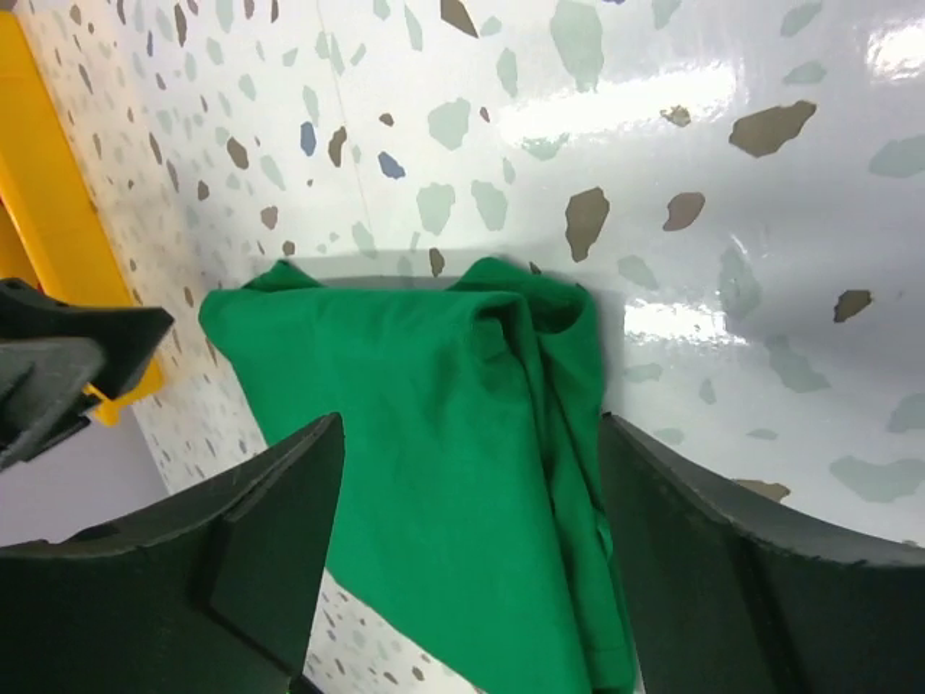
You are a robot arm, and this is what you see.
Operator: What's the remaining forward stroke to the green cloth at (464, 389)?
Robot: 3.7 cm.
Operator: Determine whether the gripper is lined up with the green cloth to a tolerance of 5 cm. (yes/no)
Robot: Yes.
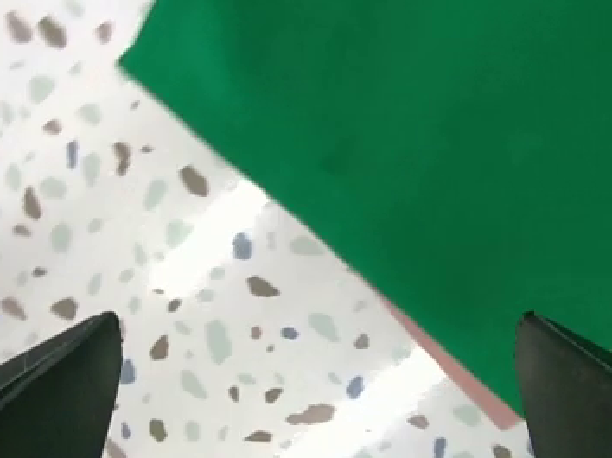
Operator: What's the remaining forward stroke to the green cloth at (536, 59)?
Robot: 13.2 cm.
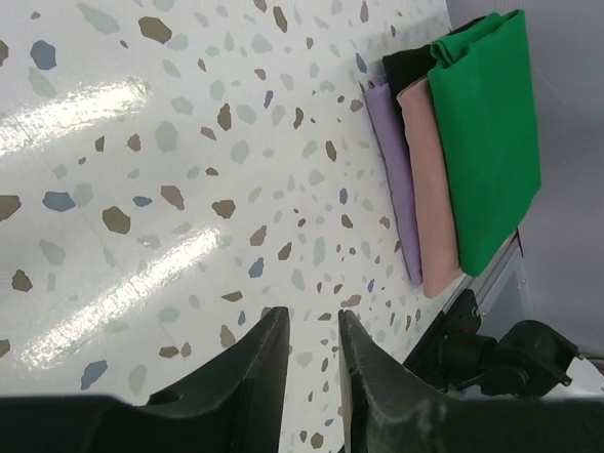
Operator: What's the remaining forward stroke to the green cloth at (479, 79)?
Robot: 30.0 cm.
